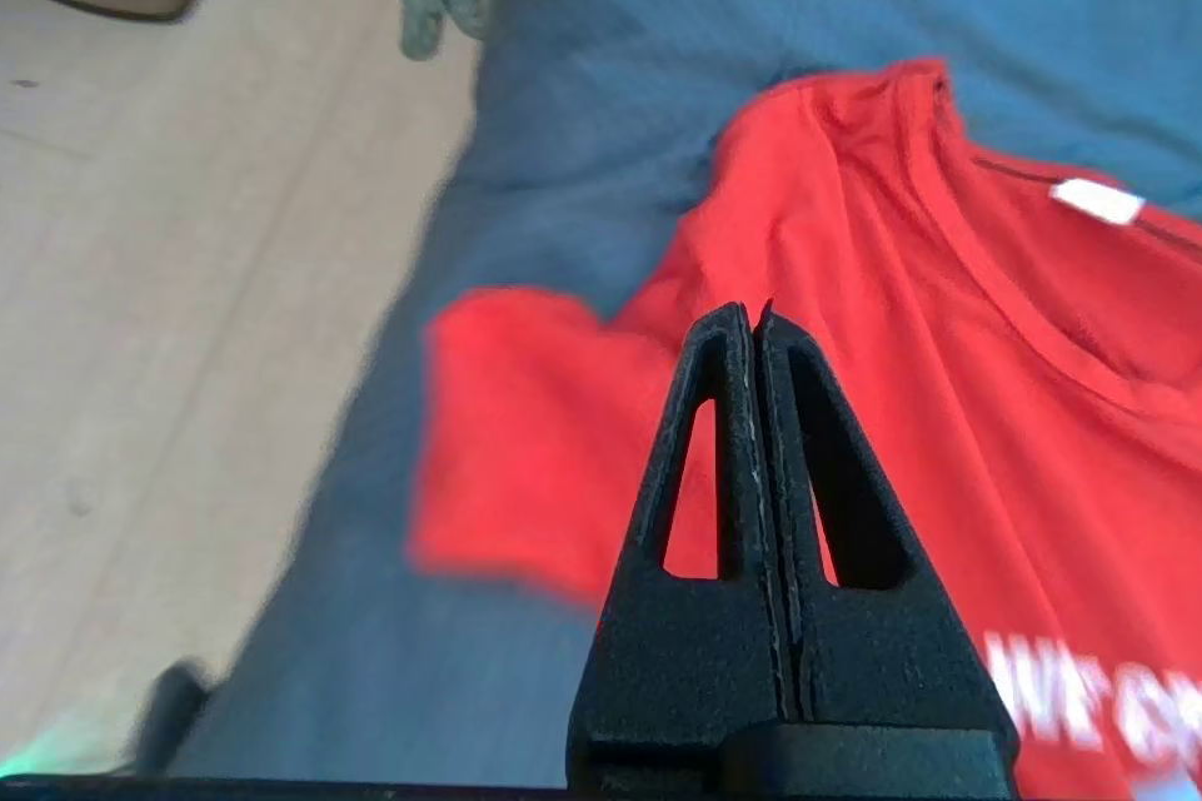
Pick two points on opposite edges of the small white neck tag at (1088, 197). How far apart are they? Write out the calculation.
Physical size: about 3.5 cm
Edge pixels: (1052, 185), (1138, 214)
Size in the image = sqrt((1138 - 1052)^2 + (214 - 185)^2) = 91 px
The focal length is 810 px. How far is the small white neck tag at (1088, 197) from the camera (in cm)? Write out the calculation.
Depth = focal length * physical size / size in the image = 810 * 3.5 / 91 = 31.2 cm
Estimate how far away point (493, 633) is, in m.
0.265
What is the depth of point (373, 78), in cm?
100.6
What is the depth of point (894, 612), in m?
0.079
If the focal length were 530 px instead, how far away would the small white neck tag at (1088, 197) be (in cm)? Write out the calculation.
Depth = focal length * physical size / size in the image = 530 * 3.5 / 91 = 20.4 cm
